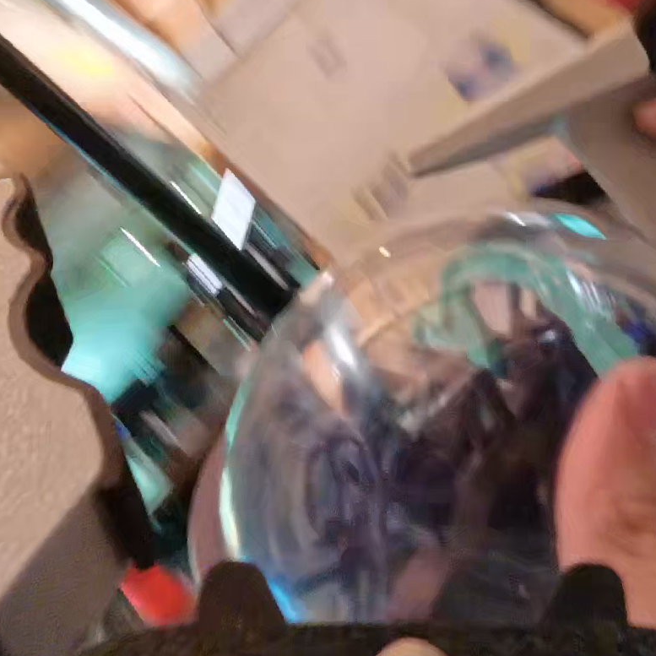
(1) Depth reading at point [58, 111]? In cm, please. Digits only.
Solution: 90.5
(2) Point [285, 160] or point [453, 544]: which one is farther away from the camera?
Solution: point [285, 160]
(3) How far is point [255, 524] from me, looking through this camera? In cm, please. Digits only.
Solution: 17.3
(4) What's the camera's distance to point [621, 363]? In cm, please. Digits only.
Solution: 14.1
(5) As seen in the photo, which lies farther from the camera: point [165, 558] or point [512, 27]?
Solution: point [165, 558]
